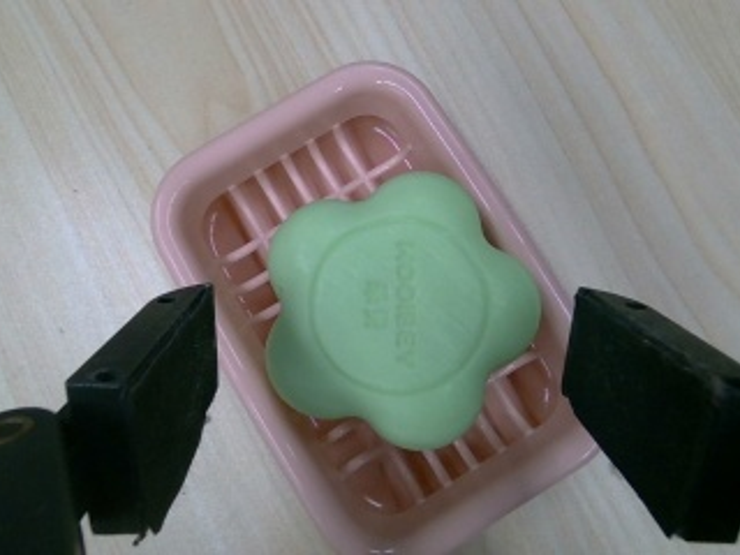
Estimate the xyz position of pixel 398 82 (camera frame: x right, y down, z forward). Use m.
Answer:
(0.008, -0.053, 0.137)

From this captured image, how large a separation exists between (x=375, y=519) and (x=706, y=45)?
0.607 feet

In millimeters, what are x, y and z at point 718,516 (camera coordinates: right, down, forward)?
(45, 31, 68)

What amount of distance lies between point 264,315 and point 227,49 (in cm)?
9.7

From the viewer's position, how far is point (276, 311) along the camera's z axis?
139 mm

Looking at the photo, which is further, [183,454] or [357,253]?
[357,253]

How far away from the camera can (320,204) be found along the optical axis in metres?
0.12

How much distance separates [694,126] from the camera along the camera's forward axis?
0.17 m

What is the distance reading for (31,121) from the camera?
6.52 inches

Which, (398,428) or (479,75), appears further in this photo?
(479,75)

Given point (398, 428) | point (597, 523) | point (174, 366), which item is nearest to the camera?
point (174, 366)

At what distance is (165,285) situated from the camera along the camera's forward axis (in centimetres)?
16.0

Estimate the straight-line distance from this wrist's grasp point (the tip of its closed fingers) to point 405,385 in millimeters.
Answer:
18

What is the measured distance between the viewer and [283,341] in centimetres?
11.2

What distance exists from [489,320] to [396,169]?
61mm

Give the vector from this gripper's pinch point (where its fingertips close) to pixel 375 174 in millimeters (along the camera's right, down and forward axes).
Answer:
(-1, -37, 38)

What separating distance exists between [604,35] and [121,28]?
16.6 cm

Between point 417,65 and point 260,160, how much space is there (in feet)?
0.23

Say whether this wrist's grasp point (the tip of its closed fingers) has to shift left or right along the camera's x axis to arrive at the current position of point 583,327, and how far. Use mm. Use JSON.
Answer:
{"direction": "right", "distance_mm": 35}

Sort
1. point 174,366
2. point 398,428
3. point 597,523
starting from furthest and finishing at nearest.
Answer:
point 597,523, point 398,428, point 174,366

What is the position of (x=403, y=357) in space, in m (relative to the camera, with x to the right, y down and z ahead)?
(0.007, 0.017, 0.109)

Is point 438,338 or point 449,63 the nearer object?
point 438,338

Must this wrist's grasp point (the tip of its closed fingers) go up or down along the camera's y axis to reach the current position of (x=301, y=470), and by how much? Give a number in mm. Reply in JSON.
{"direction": "down", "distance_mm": 42}

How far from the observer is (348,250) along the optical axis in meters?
0.11

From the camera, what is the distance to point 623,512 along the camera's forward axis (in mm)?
160

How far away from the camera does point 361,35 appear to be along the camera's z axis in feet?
0.56

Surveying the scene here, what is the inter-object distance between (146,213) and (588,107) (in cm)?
15.1
